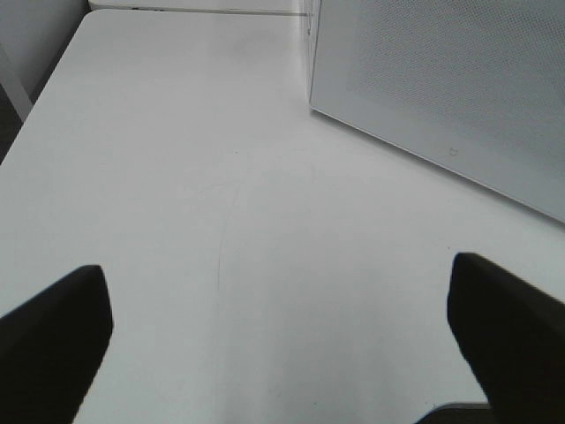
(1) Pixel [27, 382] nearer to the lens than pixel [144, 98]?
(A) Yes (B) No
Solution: (A)
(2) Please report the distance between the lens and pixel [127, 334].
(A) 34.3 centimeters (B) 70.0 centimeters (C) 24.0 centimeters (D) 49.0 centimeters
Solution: (A)
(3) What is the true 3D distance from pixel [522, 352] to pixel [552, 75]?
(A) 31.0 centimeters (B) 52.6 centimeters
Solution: (A)
